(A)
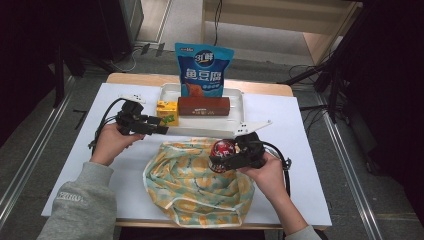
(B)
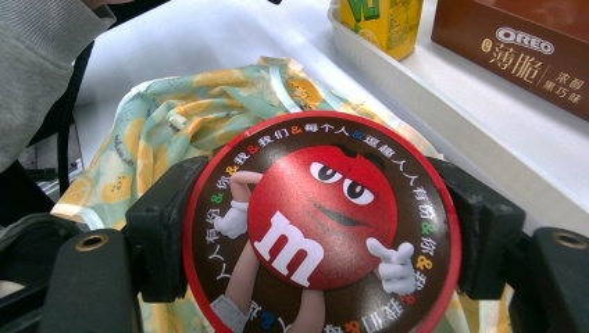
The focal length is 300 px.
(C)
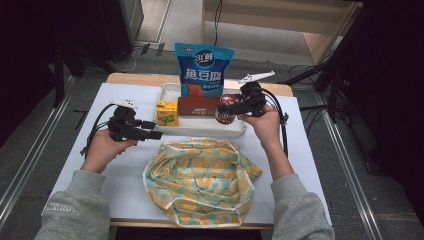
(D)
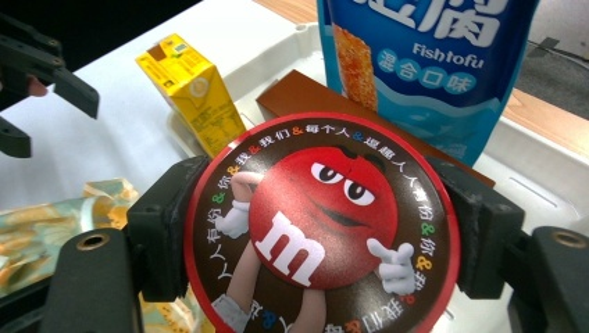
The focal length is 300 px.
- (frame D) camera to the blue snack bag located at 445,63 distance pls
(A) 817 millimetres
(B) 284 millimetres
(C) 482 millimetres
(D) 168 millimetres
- D
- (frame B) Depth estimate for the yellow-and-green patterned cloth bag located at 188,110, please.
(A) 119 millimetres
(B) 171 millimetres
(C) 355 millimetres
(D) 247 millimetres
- D
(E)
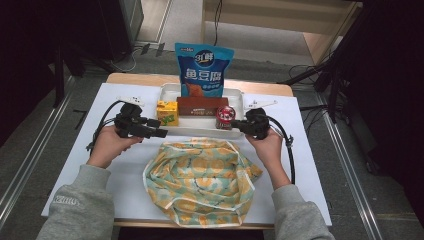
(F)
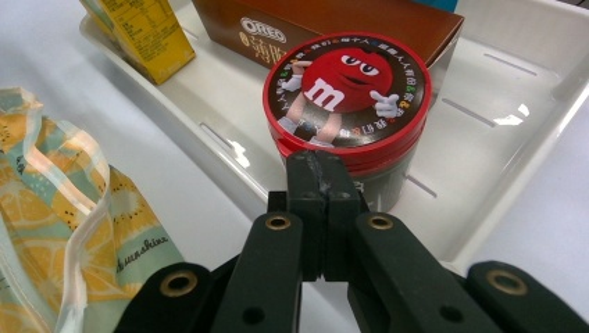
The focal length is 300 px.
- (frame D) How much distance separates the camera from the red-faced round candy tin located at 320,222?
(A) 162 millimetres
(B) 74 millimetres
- B
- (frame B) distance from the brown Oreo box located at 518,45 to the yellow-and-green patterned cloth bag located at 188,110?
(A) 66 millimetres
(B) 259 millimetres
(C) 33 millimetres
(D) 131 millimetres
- B
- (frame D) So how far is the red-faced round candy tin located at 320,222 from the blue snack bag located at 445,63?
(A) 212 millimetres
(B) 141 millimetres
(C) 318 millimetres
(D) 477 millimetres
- B
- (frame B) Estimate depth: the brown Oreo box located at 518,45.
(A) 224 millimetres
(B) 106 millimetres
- A
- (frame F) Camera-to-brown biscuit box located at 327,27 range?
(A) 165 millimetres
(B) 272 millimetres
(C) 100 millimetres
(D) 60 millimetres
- A
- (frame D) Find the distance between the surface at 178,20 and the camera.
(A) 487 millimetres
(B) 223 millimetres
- A
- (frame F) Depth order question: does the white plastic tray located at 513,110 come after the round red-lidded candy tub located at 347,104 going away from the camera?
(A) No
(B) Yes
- B
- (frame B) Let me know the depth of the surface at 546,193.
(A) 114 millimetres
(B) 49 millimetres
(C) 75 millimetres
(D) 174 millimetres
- D
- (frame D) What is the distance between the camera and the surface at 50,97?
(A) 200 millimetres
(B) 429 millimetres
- B
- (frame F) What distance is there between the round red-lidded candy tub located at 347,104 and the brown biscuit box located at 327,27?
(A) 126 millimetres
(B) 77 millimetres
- B
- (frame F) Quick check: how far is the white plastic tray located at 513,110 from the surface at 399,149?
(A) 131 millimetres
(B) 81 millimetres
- A
